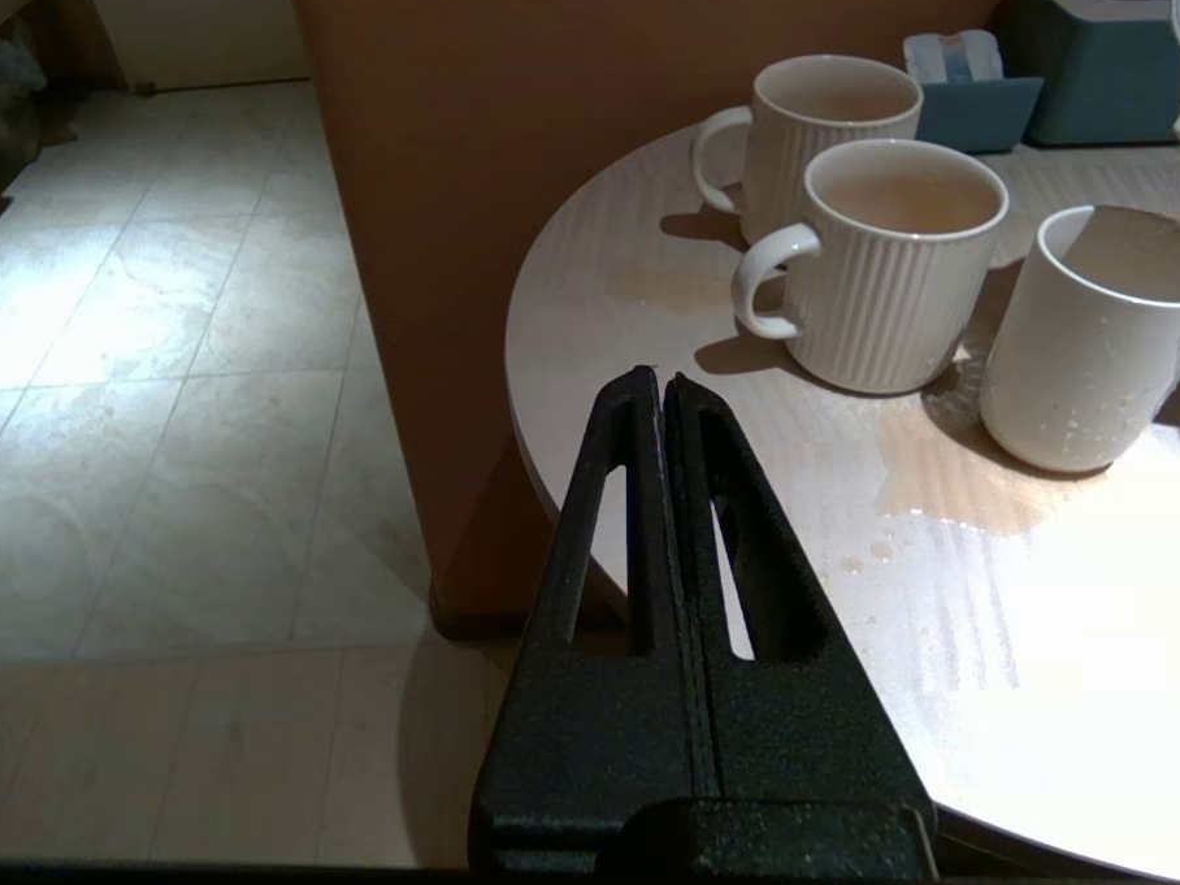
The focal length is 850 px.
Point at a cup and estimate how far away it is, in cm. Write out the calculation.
Position in the image: (1077, 343)
Endpoints: (1022, 459), (1162, 218)
Size in pixels = √((1162 - 1022)² + (459 - 218)²) = 279 px
Actual size ≈ 12.0 cm
Distance from the camera = focal length × actual size / size in pixels = 850 × 12.0 / 279 = 36.6 cm
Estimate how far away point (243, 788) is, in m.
1.081
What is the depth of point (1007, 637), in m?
0.332
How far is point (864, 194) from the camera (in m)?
0.444
